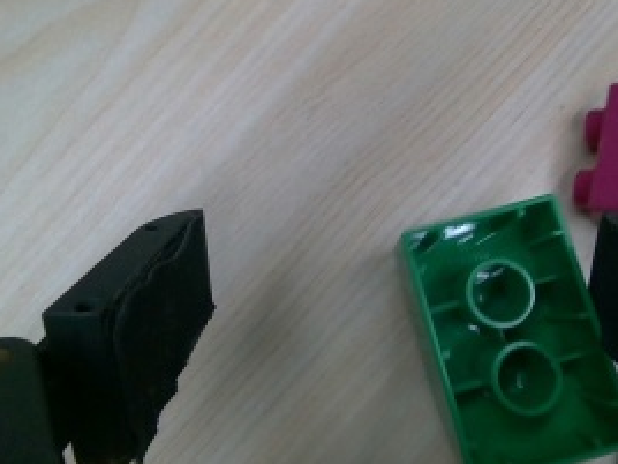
1. Need to know how much deeper pixel 393,282 is than the green brick at 515,354.
2.4 cm
2. how far pixel 425,342 from the green brick at 515,354
1.8 cm
3. How far is pixel 314,51 from me, looking through this camera?
13.0 cm
4. Find the distance between pixel 425,342 and the camera.
10.3 cm
5. How far is pixel 358,298 from me, looking through this camera?
11.8 cm
